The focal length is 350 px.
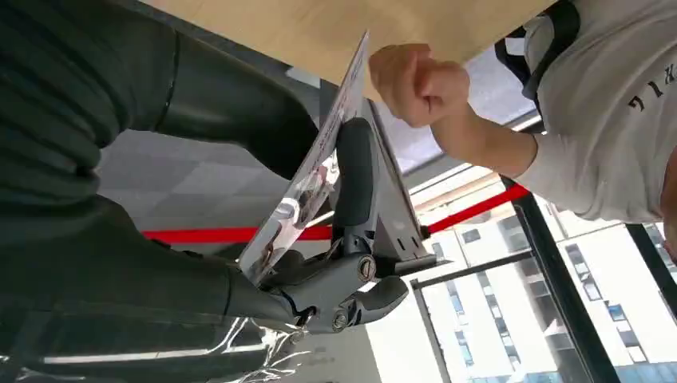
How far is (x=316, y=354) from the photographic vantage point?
3393 mm

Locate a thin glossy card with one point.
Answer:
[313, 177]

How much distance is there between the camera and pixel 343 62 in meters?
0.485
